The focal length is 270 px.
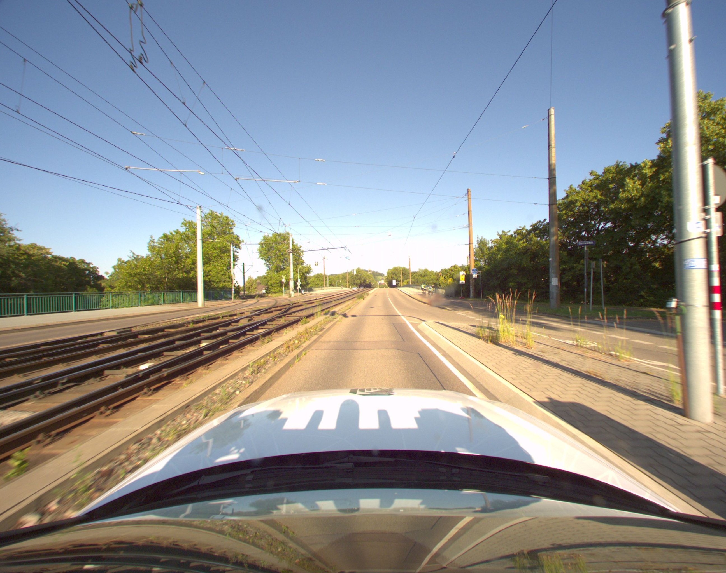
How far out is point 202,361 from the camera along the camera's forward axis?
5.25 metres

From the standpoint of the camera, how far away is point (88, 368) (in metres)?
4.95

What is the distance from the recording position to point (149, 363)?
18.7 ft

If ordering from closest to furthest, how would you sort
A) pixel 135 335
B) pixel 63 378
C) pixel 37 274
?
pixel 63 378
pixel 135 335
pixel 37 274

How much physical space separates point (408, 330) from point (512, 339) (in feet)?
13.1

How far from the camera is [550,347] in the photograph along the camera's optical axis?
604 centimetres

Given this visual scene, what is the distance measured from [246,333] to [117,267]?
23873 mm

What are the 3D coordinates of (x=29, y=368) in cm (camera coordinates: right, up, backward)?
(-642, -157, -515)

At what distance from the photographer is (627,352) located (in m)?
6.14

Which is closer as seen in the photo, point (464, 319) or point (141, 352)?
point (141, 352)

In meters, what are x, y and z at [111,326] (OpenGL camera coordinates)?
(-10.65, -1.72, -11.28)

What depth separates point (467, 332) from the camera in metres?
8.09

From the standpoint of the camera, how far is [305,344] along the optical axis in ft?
22.6

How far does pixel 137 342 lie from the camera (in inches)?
293

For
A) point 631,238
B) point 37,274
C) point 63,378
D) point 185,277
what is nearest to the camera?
point 63,378

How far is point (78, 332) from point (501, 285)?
27.7 m

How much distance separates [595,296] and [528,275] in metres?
4.87

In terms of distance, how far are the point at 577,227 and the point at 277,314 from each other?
24.3 metres

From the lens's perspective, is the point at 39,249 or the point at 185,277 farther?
the point at 39,249

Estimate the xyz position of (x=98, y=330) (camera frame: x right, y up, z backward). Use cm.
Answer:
(-1029, -171, -1037)

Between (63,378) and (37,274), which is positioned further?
(37,274)

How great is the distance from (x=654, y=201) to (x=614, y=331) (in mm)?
12100

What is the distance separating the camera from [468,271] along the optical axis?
1267 inches
